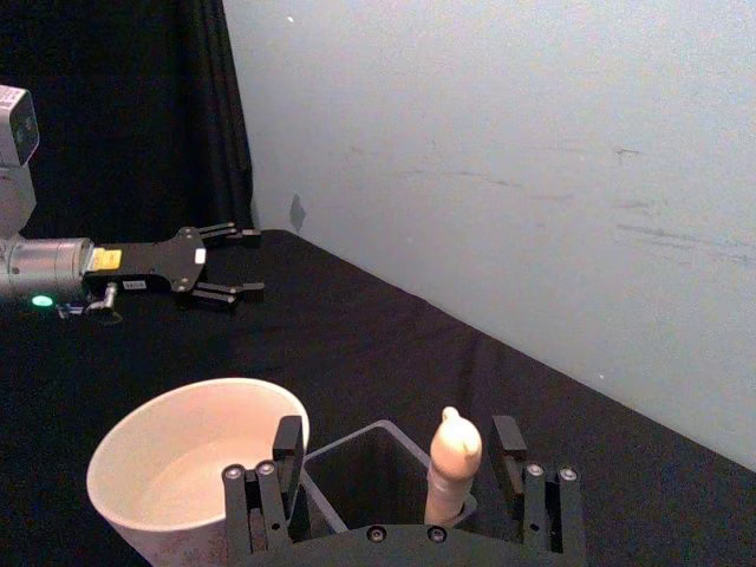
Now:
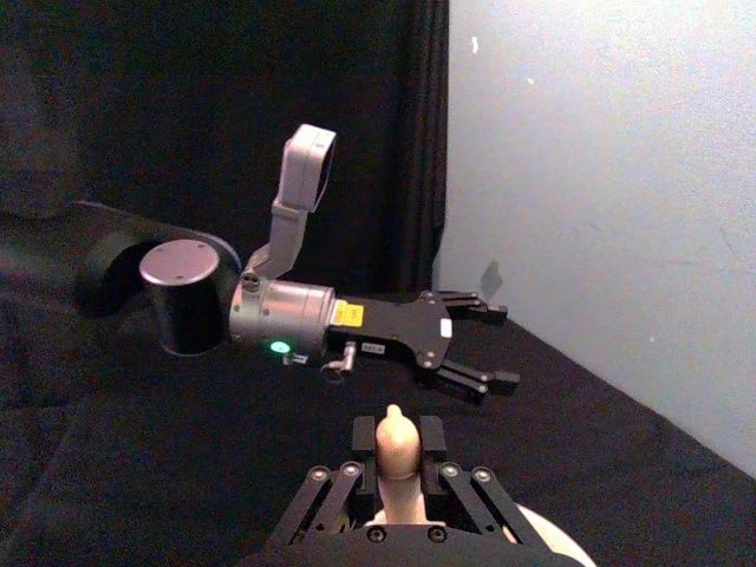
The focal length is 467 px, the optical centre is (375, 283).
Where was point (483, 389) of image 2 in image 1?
[231, 299]
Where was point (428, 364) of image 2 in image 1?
[181, 288]
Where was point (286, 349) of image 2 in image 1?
[48, 301]
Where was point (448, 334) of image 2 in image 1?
[201, 261]
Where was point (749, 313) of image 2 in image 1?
[457, 205]
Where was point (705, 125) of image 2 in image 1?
[410, 54]
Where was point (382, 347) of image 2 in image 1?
[142, 283]
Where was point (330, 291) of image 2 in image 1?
[82, 241]
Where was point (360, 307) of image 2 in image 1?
[118, 251]
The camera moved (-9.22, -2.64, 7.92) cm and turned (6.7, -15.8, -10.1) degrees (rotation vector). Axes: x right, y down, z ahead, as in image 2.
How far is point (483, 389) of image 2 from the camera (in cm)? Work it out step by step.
In image 1: (231, 299)
Lens distortion: small
Without the rotation = (231, 299) rotated by (-6.7, 15.8, 10.1) degrees = (358, 339)
Shift in x = 358 − 483 = -125 px
Pixels from centre = 358 − 375 = -17 px
Depth = (focal length × move right − pixels from centre × move ahead) / shift = (467 × (-9.22) − (-17) × 7.92) / (-125) = (-4305.74 − (-134.64)) / (-125) = -4171.1 / (-125) = 33.4 cm
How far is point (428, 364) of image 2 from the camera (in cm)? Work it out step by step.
In image 1: (181, 288)
Lens distortion: small
Without the rotation = (181, 288) rotated by (-6.7, 15.8, 10.1) degrees = (316, 320)
Shift in x = 316 − 428 = -112 px
Pixels from centre = 316 − 375 = -59 px
Depth = (focal length × move right − pixels from centre × move ahead) / shift = (467 × (-9.22) − (-59) × 7.92) / (-112) = (-4305.74 − (-467.28)) / (-112) = -3838.46 / (-112) = 34.3 cm
